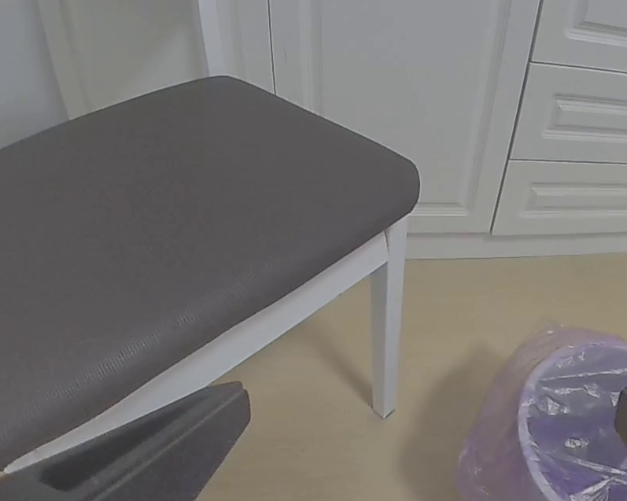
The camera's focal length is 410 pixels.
Question: What is the depth value of point (333,68) in m?
Answer: That's 0.584 m.

Question: Out of point (270,249) and point (466,86), which one is the farther away?
Answer: That would be point (466,86).

Question: So how far away from us is point (262,488) in this picture in m?
Answer: Around 0.562 m.

Question: Find which of point (423,389) and point (320,122) lies farther from the camera.
Answer: My answer is point (423,389).

